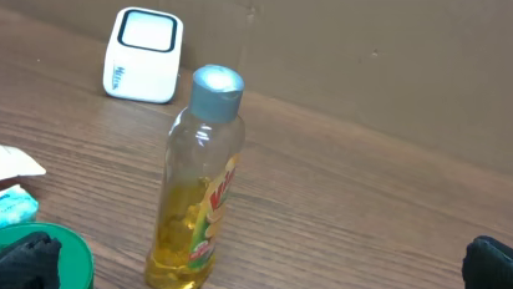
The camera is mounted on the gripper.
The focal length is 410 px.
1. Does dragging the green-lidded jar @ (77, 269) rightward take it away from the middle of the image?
No.
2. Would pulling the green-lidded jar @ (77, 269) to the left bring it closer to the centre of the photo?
No.
